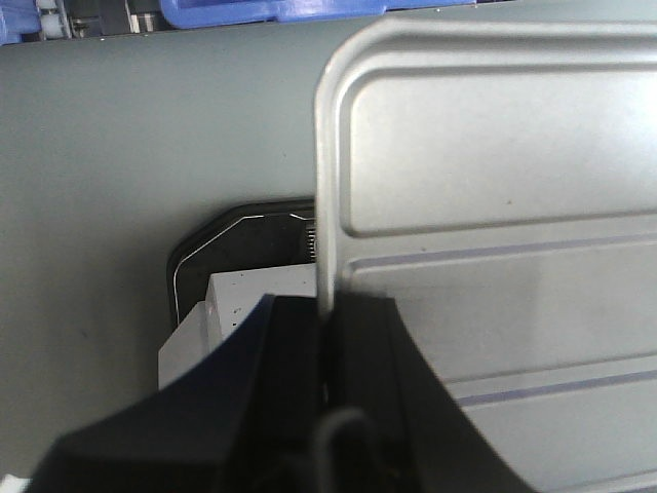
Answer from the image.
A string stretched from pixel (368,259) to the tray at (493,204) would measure 39 mm.
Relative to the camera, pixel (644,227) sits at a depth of 159 mm.
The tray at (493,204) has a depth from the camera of 140 mm.
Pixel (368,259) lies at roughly 133 mm from the camera.
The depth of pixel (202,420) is 69 mm.
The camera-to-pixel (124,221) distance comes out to 903 mm.
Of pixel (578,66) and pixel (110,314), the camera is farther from pixel (110,314).
